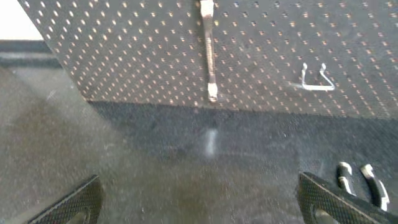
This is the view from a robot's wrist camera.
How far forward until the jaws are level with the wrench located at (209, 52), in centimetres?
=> 25.8
